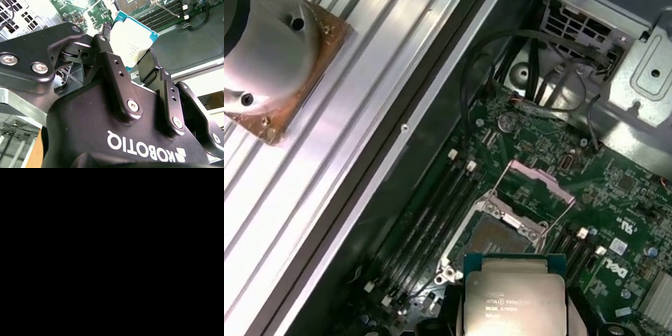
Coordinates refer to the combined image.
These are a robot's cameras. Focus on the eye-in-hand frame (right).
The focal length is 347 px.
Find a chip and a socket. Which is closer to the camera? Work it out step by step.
Chip: at (514, 302), depth: about 14.6 cm
Socket: at (497, 239), depth: about 32.0 cm
Compare the depths: 14.6 < 32.0
Answer: chip
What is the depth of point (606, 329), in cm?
11.5
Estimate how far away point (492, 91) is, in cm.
33.0
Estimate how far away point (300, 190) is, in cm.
36.8
